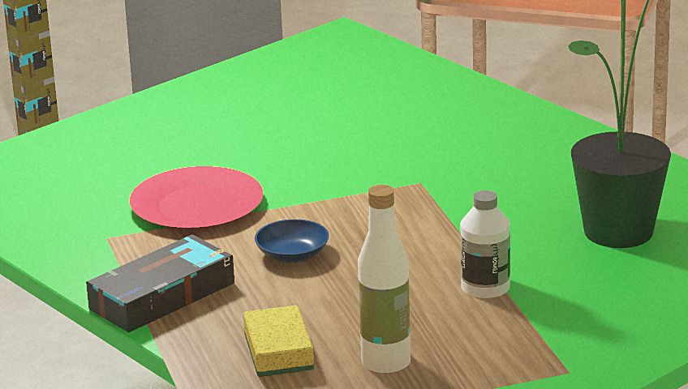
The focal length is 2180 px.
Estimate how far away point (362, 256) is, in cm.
256.9
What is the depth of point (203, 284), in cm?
278.4
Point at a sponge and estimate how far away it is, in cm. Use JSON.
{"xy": [278, 340], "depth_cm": 263.1}
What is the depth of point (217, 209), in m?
3.001
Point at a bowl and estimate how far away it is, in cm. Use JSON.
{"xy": [291, 240], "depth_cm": 291.3}
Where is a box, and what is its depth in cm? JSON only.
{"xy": [160, 283], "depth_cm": 274.5}
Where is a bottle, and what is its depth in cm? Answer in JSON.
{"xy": [384, 288], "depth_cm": 256.5}
